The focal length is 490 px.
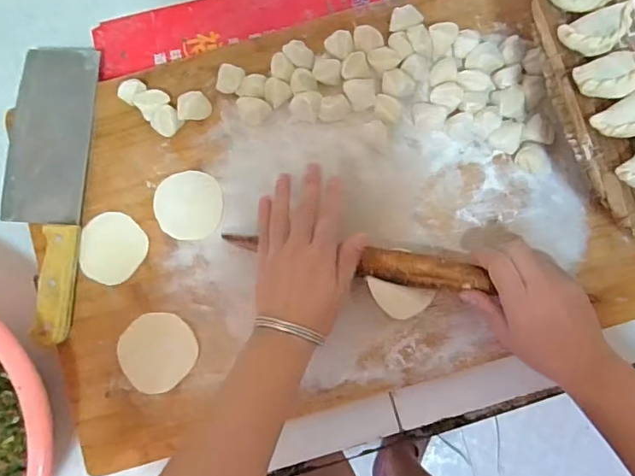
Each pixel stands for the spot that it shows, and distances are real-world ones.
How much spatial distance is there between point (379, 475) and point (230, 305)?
0.83 metres

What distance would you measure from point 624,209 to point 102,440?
1.632 feet

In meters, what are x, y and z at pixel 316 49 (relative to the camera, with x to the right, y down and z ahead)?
(-0.001, -0.189, 0.487)

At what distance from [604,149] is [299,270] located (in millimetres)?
255

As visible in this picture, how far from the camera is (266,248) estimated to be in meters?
0.43

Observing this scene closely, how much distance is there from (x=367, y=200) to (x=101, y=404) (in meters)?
0.32

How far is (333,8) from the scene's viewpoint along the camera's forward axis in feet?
1.68

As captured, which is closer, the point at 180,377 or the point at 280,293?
the point at 280,293

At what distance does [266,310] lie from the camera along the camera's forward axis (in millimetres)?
408

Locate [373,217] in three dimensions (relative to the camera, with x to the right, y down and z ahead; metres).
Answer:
(0.055, -0.020, 0.469)

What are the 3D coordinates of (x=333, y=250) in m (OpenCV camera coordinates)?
(0.014, 0.011, 0.411)

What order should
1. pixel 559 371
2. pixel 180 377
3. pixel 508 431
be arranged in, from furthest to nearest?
pixel 508 431 → pixel 180 377 → pixel 559 371

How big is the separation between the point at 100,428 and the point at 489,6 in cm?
55.7

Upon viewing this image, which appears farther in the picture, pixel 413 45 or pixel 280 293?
pixel 413 45

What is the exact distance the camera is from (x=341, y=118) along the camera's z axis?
473mm

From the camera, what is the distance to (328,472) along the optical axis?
0.87 m

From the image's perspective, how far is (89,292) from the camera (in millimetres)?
485

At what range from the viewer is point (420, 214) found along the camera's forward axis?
46.8cm

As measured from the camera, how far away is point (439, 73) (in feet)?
1.52

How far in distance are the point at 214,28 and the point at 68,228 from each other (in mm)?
249

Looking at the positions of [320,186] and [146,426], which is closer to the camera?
[320,186]

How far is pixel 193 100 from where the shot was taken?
0.48 meters

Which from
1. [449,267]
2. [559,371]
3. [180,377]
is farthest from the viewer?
[180,377]
